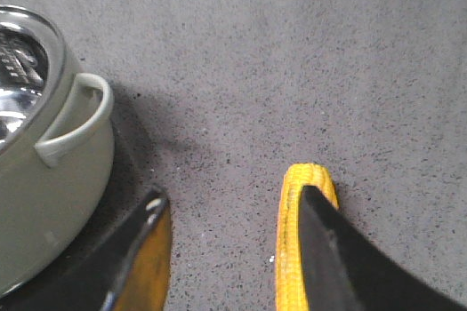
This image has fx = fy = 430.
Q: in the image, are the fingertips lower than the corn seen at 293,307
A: No.
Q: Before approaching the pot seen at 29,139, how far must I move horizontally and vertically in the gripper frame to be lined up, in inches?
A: You'd move 5.0 inches left and 2.0 inches down.
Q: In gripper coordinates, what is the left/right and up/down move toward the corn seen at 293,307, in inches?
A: Shift 1.5 inches right and 5.6 inches down.
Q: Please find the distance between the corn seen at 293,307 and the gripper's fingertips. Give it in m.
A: It measures 0.182 metres.
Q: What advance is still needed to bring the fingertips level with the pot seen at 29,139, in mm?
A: 156 millimetres forward.
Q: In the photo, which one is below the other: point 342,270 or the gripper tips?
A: Point 342,270 appears below the gripper tips in the photo.
